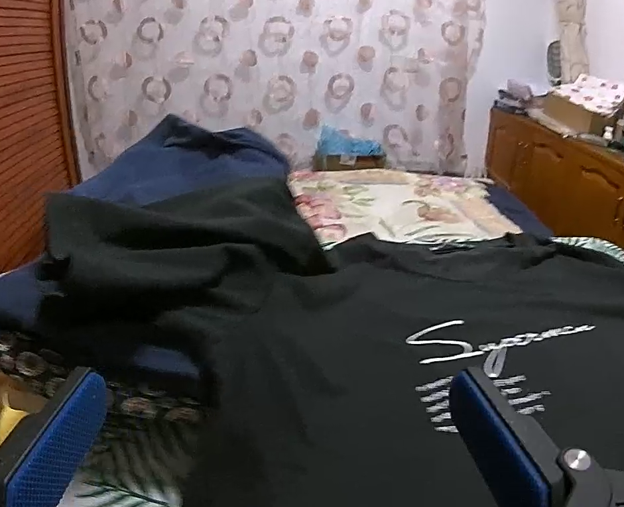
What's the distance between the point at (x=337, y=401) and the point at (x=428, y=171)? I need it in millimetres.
about 2180 millimetres
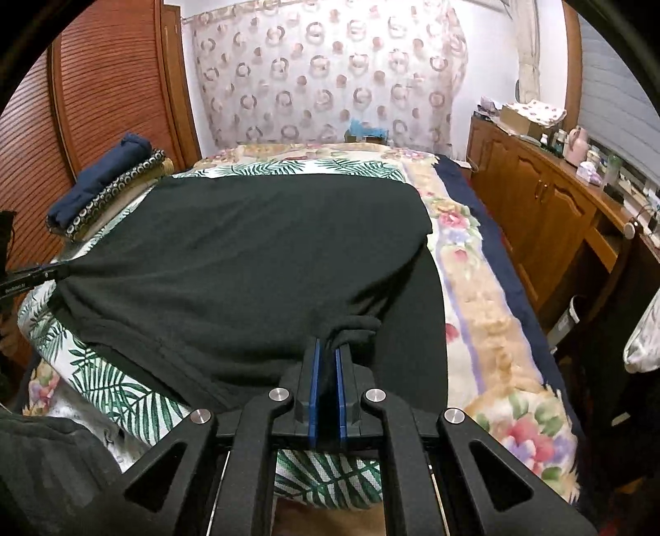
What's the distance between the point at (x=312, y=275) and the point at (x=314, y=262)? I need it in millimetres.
about 17 millimetres
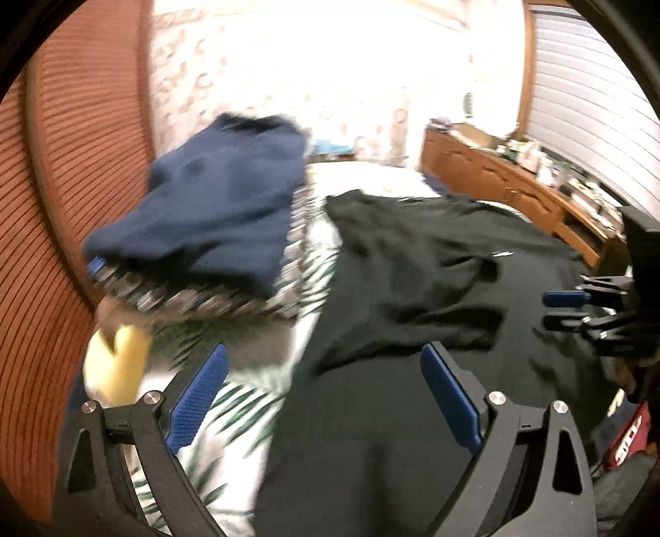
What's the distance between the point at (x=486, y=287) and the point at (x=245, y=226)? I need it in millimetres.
about 259 millimetres
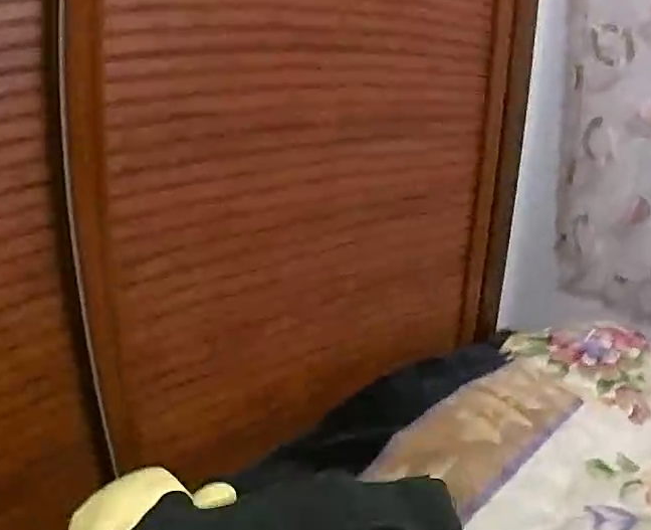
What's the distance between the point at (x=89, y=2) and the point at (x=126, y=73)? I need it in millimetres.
about 95 millimetres
